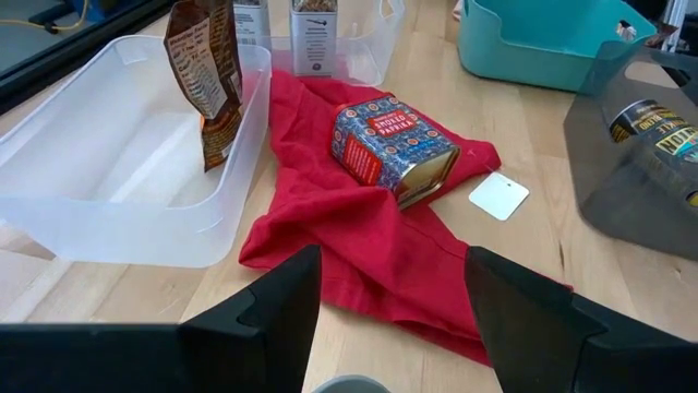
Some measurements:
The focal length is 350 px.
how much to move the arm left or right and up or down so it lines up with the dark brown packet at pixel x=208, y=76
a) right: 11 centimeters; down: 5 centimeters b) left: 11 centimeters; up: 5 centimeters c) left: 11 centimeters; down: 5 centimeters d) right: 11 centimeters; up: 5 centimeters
b)
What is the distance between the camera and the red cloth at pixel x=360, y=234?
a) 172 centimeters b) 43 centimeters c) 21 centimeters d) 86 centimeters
c)
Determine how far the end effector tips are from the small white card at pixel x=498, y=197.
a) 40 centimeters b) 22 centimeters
b)
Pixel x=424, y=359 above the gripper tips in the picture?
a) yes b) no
b)
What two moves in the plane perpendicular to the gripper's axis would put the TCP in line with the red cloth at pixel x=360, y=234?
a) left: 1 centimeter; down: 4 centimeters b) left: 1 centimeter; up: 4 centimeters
a)
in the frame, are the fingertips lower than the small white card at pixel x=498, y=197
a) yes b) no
a)
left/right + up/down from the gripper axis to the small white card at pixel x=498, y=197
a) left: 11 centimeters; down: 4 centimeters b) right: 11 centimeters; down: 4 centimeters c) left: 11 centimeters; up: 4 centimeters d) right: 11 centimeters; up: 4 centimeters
b)
